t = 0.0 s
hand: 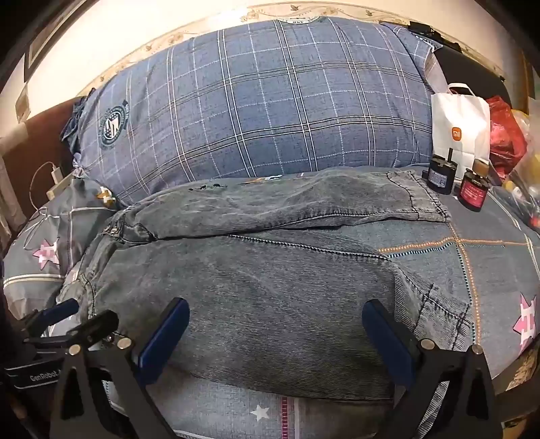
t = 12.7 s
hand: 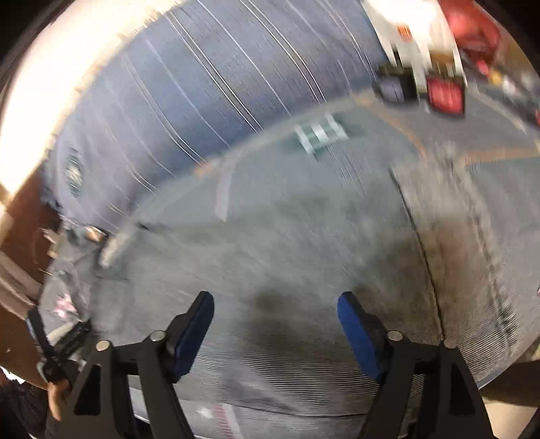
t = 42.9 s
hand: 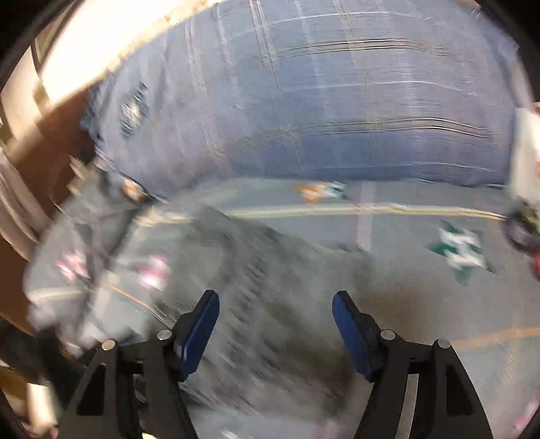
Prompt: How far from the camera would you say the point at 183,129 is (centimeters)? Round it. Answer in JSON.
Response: {"value_cm": 38}

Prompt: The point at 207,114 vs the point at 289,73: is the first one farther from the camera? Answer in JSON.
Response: {"value": true}

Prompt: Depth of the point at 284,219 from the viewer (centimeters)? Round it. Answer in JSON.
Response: {"value_cm": 32}

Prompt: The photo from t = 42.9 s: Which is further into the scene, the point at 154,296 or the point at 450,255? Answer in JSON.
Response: {"value": "point at 154,296"}

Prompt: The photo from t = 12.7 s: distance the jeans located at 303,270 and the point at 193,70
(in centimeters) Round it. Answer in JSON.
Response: {"value_cm": 45}

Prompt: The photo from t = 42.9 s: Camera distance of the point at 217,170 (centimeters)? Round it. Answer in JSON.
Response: {"value_cm": 43}

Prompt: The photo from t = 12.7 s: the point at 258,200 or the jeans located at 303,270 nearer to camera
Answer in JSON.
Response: {"value": "jeans located at 303,270"}

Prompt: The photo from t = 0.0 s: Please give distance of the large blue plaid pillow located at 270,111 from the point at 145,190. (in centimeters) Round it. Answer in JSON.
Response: {"value_cm": 41}

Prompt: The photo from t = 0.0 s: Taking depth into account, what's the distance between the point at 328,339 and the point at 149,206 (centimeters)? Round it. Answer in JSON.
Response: {"value_cm": 34}

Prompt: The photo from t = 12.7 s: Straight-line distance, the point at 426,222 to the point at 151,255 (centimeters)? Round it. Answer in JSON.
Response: {"value_cm": 33}

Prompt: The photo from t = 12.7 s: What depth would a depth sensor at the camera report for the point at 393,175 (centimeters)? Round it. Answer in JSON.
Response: {"value_cm": 16}

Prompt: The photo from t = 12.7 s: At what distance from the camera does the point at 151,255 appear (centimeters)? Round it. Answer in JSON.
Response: {"value_cm": 27}

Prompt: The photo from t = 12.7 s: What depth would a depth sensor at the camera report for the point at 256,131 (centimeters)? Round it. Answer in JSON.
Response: {"value_cm": 38}

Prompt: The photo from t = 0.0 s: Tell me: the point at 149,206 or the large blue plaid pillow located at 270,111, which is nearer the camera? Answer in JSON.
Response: {"value": "point at 149,206"}

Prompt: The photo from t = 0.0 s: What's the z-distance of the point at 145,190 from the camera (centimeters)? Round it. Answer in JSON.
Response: {"value_cm": 52}

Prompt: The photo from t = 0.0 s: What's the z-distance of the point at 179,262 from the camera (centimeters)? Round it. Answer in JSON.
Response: {"value_cm": 26}

